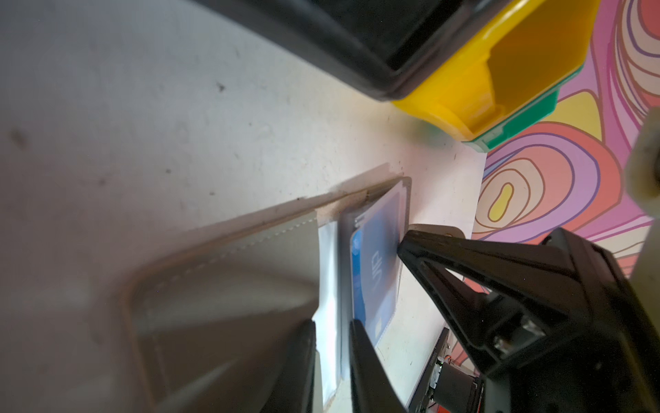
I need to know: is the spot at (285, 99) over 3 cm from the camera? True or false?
true
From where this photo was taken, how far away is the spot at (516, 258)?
around 11.9 cm
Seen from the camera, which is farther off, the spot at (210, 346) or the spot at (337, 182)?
the spot at (337, 182)
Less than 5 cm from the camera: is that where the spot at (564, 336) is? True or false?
false
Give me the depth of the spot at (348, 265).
around 10.6 cm
